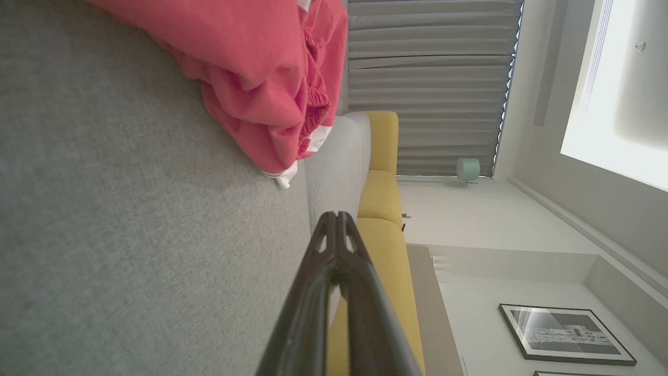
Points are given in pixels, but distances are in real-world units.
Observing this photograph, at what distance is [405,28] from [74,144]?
12.322 ft

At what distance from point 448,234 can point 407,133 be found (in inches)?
71.82

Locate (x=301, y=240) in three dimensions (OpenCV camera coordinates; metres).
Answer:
(-0.044, 0.056, 0.350)

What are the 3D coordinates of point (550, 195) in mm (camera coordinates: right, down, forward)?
(2358, -45, 2702)

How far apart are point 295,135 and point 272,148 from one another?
0.027 m

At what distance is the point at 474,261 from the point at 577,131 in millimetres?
1755

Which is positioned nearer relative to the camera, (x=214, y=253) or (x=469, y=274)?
(x=214, y=253)

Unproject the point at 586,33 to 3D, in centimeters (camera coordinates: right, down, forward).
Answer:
(236.6, -155.7, 222.8)

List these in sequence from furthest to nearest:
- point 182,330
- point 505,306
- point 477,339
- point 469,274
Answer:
point 469,274 → point 505,306 → point 477,339 → point 182,330

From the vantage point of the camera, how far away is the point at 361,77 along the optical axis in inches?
131.93

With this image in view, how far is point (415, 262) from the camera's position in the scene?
6.073ft

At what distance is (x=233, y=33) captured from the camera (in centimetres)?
8.0

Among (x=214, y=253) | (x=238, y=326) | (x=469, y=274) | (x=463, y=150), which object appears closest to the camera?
(x=214, y=253)

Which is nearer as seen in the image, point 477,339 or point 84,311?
point 84,311

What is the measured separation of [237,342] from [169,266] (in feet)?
0.321

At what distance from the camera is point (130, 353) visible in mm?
113

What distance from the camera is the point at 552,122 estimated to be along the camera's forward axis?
2.710 m

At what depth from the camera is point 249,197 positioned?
20.5cm

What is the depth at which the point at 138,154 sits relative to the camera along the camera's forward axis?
113 mm

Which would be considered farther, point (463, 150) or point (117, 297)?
point (463, 150)

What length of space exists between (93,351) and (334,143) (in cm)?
93.8

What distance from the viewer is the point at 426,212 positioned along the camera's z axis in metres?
2.581

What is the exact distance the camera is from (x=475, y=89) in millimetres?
3208
